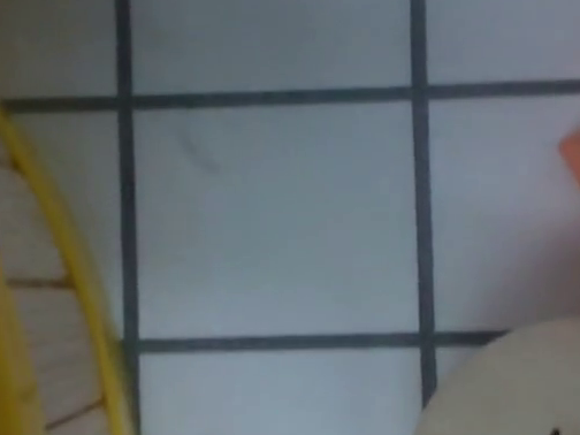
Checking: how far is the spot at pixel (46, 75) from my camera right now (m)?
0.182m.
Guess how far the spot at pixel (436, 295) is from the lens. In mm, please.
174mm.
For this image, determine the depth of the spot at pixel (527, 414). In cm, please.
13.6cm.
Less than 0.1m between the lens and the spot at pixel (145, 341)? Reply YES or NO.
NO.
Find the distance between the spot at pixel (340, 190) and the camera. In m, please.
0.177m.
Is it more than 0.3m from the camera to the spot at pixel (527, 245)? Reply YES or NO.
NO.
